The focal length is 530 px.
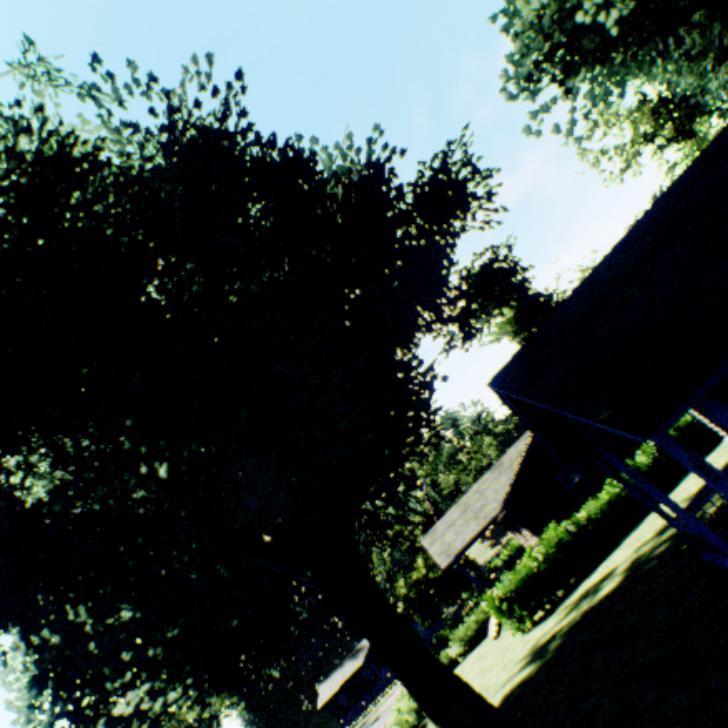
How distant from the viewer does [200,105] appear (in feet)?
53.2

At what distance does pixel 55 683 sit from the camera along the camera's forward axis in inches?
582

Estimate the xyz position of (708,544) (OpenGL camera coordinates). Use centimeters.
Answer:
(758, -405, -1209)

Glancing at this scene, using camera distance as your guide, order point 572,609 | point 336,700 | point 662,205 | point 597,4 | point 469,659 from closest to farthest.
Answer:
point 662,205
point 597,4
point 572,609
point 469,659
point 336,700

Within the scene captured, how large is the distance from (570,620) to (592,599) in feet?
3.61

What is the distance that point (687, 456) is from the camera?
7066mm

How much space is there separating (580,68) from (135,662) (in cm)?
2196

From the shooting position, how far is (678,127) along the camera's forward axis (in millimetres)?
47102

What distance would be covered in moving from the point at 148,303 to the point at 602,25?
18303 mm

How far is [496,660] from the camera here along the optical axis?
24.2 meters

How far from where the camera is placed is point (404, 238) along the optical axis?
22826 mm

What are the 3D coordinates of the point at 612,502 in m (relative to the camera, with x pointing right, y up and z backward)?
(11.16, -6.40, -24.58)

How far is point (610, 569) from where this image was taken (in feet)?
67.9

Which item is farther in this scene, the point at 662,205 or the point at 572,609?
the point at 572,609

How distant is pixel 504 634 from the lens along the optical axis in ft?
92.8

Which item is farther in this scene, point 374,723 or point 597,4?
point 374,723

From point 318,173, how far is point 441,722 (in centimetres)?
1793

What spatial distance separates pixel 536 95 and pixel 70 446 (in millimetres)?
23188

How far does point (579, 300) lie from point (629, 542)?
16.5m

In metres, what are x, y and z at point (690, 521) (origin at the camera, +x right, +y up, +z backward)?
(6.62, -3.26, -11.16)

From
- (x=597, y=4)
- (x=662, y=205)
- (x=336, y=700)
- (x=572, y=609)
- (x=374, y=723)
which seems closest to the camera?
(x=662, y=205)

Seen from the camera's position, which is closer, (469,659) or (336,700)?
(469,659)

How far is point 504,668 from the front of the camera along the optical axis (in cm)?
2143
